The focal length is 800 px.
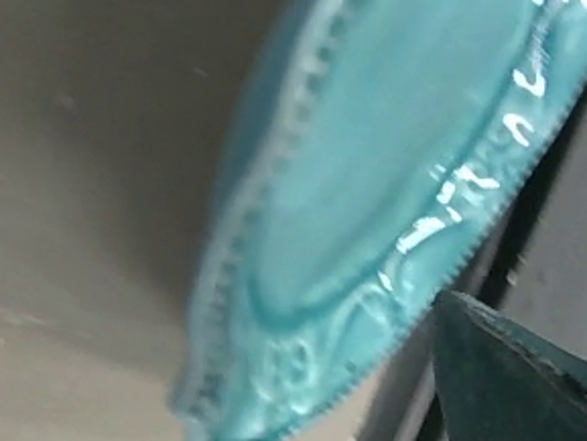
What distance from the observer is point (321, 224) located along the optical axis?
7.17 inches

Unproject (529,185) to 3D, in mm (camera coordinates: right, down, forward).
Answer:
(87, -13, 311)

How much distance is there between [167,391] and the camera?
24.7cm

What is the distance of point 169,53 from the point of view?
0.721 feet

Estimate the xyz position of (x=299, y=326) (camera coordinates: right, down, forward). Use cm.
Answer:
(0.1, 2.6, 19.9)

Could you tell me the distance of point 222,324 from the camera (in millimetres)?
154

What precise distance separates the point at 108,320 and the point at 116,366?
0.016 metres

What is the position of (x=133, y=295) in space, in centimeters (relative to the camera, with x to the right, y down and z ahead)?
(-4.8, 2.2, 23.2)

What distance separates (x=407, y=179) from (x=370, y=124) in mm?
31

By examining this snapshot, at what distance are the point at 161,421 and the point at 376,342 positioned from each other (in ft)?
0.235

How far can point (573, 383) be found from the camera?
0.335ft

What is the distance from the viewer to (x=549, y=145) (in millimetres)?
311

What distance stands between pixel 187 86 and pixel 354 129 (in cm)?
7.3

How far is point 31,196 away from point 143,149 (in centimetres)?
3.4

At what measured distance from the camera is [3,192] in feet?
0.674

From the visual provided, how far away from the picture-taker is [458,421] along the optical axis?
0.137 meters

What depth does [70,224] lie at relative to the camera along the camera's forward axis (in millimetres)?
217
